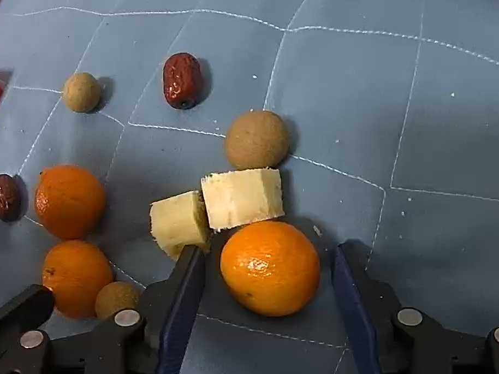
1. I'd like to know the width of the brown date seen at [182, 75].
About 0.7 inches, judging by the image.
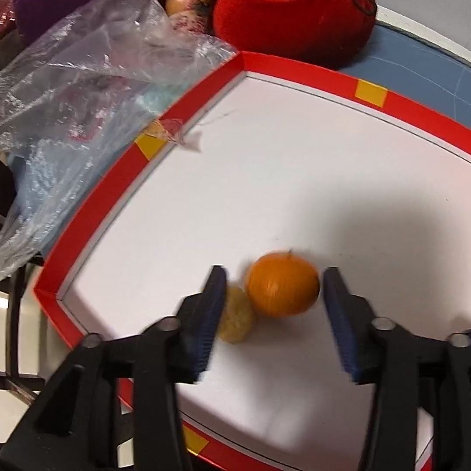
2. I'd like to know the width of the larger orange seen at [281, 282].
About 1.3 inches, judging by the image.
